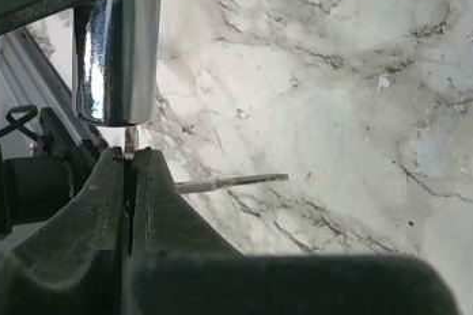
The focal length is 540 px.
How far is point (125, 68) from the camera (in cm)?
12.8
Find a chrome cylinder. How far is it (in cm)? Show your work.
Pixel: (116, 29)
Edge pixels: (75, 45), (156, 50)
Apparent size = √((156 − 75)² + (50 − 45)²) = 81 px
Real size ≈ 2.0 cm
Distance = focal length × real size / apparent size = 540 × 2.0 / 81 = 13.3 cm
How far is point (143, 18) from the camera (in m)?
0.127
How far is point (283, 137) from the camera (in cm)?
28.4
